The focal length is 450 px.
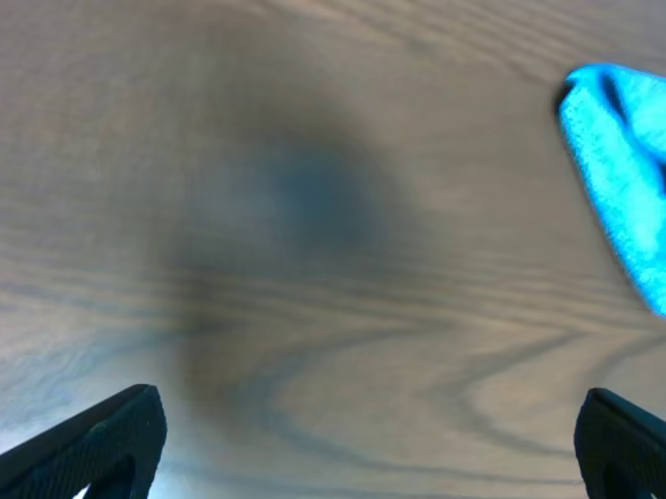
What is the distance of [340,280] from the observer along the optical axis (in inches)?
9.69

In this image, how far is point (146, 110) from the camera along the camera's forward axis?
0.24m

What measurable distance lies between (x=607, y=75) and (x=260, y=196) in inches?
11.00

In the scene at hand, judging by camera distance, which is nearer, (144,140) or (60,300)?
(60,300)

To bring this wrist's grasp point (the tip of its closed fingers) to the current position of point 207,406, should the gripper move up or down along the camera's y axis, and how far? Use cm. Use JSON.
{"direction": "down", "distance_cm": 4.0}

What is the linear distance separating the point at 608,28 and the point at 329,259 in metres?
0.32

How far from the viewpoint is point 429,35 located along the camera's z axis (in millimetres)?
301

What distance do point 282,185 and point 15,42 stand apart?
14.3 centimetres

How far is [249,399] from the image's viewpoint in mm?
220

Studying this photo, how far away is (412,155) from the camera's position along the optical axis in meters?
0.28

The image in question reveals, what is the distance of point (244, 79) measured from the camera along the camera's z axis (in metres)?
0.26

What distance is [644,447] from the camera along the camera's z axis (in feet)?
0.22

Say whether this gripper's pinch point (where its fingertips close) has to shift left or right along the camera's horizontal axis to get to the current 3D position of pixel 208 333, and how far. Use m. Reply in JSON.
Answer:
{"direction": "left", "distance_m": 0.066}

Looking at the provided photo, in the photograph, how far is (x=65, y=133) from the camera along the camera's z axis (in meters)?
0.22

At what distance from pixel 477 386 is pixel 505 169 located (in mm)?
142

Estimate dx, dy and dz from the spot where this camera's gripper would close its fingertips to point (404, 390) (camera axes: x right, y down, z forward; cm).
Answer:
(3.3, 4.2, 14.7)

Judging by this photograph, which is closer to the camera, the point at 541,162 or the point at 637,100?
the point at 541,162

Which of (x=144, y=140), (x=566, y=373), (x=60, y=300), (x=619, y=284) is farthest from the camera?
(x=619, y=284)

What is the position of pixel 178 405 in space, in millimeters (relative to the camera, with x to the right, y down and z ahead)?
(-71, 72, 212)

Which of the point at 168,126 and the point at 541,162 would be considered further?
the point at 541,162

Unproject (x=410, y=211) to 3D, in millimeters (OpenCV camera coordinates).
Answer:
(46, -23, 267)

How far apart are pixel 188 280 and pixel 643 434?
198mm

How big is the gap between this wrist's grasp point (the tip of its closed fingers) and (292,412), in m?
0.14

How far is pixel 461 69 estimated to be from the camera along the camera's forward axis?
30.2cm

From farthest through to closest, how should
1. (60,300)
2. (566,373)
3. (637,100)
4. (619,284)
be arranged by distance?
(637,100) → (619,284) → (566,373) → (60,300)

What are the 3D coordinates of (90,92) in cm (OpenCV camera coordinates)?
(-12.0, -7.8, 23.2)

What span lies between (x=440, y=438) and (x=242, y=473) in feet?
0.34
